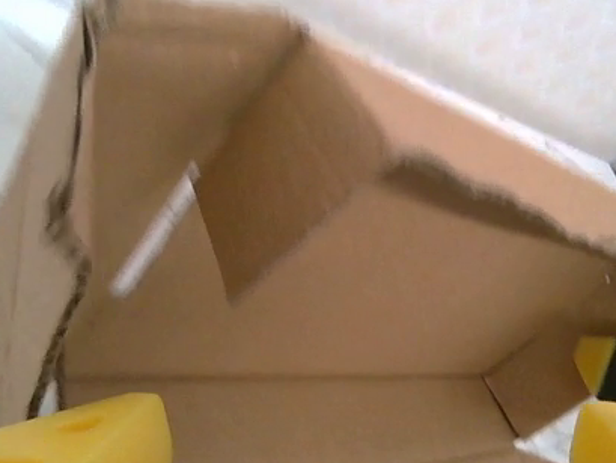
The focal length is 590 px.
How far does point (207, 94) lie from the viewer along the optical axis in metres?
0.132

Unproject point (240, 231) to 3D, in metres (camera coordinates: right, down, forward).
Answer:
(-0.015, 0.000, 0.140)

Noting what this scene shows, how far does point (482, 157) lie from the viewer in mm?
144

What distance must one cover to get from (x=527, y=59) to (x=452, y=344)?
0.425 metres

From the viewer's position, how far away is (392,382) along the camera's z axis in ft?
1.076

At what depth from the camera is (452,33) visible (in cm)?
57.5

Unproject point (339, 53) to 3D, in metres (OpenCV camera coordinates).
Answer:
(0.007, -0.040, 0.133)

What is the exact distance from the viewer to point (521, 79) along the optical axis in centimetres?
64.7

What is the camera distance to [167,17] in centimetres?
11.0

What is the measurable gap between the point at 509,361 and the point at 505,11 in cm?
36.0

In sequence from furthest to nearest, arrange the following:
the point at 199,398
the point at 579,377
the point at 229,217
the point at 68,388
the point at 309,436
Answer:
the point at 579,377 → the point at 309,436 → the point at 199,398 → the point at 68,388 → the point at 229,217

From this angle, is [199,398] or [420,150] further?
[199,398]

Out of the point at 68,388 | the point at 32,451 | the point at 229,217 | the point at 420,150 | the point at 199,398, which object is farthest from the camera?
the point at 199,398

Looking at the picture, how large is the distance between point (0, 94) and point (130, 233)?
18.3 centimetres

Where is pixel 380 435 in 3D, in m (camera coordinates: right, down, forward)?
(0.038, 0.106, 0.303)

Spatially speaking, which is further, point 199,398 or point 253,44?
point 199,398

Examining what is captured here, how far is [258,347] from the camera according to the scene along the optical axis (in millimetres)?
250

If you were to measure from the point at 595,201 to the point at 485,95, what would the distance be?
485 millimetres

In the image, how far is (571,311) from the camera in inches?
12.29

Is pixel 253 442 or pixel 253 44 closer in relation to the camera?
pixel 253 44

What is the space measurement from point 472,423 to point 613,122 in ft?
1.857

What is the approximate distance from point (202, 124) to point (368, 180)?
0.046m

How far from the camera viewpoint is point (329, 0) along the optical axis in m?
0.519
